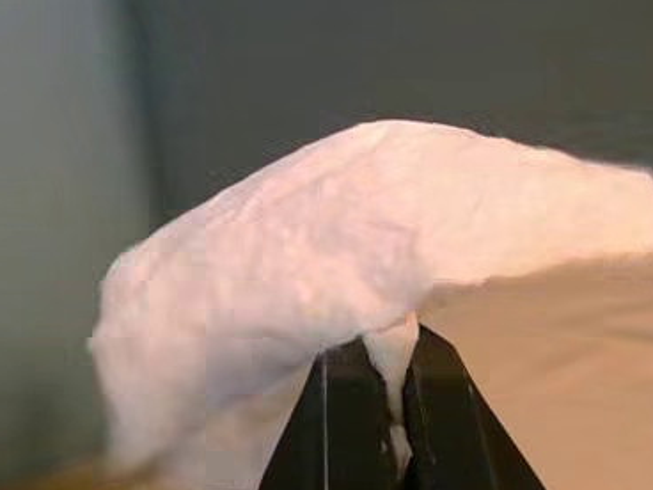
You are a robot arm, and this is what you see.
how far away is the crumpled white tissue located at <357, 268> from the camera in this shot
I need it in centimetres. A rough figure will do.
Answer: Approximately 10 centimetres.
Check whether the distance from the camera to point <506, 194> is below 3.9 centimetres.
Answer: no
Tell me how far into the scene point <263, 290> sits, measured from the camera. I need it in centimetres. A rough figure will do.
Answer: Approximately 10 centimetres.
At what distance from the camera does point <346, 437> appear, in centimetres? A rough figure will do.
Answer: It's 8 centimetres away.
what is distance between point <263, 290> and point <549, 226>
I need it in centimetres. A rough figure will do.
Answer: Close to 4 centimetres.
